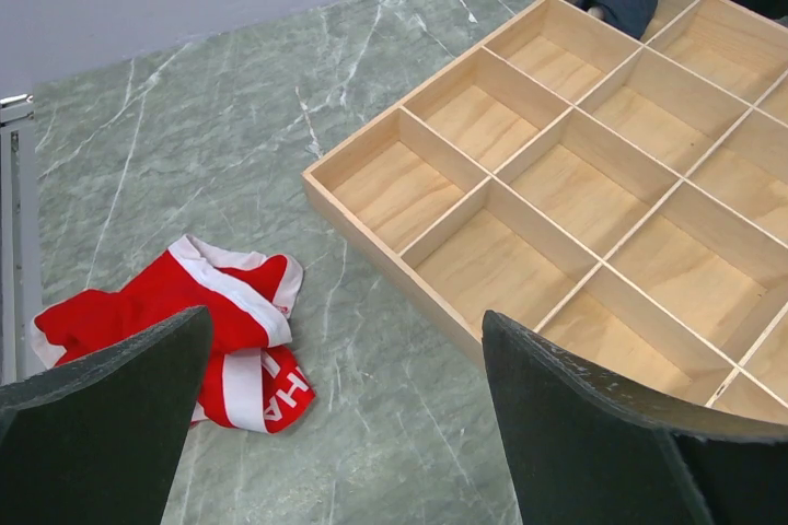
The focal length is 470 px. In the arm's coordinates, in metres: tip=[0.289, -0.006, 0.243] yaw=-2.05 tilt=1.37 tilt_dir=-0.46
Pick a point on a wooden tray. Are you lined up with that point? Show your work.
Wooden tray: pixel (582, 190)
Where the gripper would land, going straight down: (374, 433)
Gap right in the image ≈ 0.193 m
Gap up in the image ≈ 0.214 m
Image right, in the arm's axes = (cos(yaw), sin(yaw)) = (cos(-2.05), sin(-2.05)) = (-0.461, -0.887)
Image up, in the arm's axes = (-sin(yaw), cos(yaw)) = (0.887, -0.461)
Move = gap right · image right + gap up · image up = 0.193 · (-0.461, -0.887) + 0.214 · (0.887, -0.461) = (0.101, -0.270) m
Goal = tip + move = (0.289, -0.006) + (0.101, -0.270) = (0.390, -0.276) m
Distance to move = √(0.101² + (-0.270)²) = 0.288 m
Lined up (within 0.02 m)? 0.288 ≥ 0.02, so no
